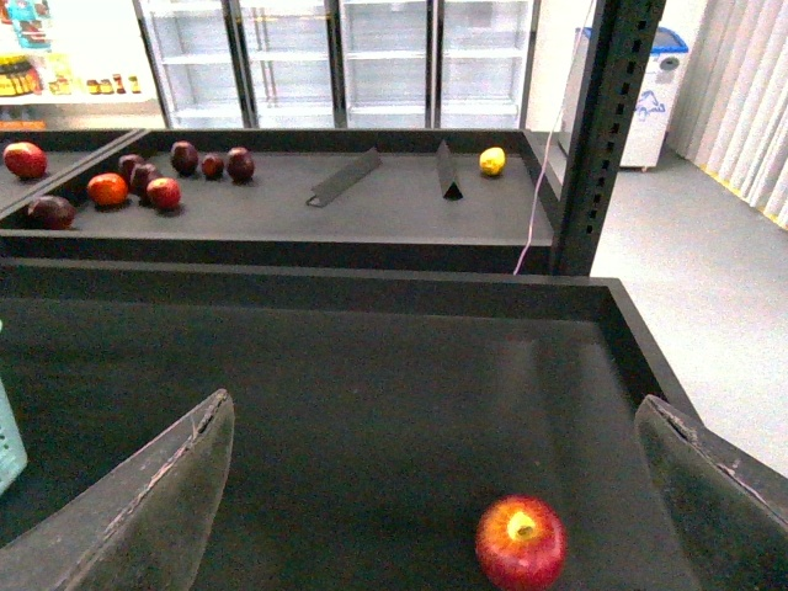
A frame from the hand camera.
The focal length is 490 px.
**Is the apple at (521, 536) on the gripper's right or left side?**
For the apple at (521, 536), it's right.

**how far ahead of the gripper tips is the apple at (521, 536) along its axis**
188 mm forward.

